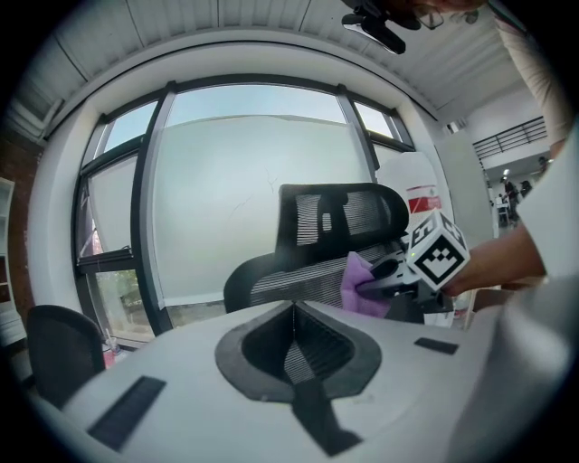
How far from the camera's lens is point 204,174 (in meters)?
0.752

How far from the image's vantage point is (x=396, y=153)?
117.7cm

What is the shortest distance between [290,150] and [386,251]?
88.3 cm

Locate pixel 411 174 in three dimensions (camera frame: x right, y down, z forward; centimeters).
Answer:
(48.2, -22.2, 41.7)

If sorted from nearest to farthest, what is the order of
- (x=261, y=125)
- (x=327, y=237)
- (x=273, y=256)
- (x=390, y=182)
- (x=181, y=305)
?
(x=273, y=256) → (x=327, y=237) → (x=390, y=182) → (x=181, y=305) → (x=261, y=125)

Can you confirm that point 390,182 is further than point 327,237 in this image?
Yes

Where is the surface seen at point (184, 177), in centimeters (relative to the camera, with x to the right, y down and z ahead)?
(-68.5, -34.3, 72.0)

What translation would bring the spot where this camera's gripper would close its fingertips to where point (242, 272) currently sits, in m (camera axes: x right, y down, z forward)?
(-0.086, 0.016, 0.104)

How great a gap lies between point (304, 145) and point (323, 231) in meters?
0.894

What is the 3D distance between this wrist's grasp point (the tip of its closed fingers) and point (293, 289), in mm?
144

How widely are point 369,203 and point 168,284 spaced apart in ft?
3.601

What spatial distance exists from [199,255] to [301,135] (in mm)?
1095

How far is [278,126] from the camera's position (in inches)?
34.55

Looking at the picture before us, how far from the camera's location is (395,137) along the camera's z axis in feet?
4.215

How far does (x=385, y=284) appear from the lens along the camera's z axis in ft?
0.653

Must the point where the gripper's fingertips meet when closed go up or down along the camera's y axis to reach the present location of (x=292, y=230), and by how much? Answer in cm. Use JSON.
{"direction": "up", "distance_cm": 5.4}

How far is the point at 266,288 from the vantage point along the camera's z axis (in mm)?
227

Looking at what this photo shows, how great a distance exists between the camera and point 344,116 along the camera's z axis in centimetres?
104.9

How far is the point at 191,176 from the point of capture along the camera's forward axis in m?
0.732

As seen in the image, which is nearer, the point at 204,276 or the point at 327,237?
the point at 327,237

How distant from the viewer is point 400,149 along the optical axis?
1139 mm

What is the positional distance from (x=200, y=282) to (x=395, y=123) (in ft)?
8.744

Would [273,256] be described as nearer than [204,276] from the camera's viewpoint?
Yes

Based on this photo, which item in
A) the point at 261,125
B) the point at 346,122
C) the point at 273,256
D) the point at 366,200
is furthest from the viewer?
the point at 346,122

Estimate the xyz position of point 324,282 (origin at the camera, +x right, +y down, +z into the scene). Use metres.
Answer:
(0.069, 0.106, 0.264)

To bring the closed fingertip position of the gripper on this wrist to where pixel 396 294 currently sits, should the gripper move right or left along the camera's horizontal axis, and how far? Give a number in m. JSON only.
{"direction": "right", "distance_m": 0.180}

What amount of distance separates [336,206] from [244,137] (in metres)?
0.897
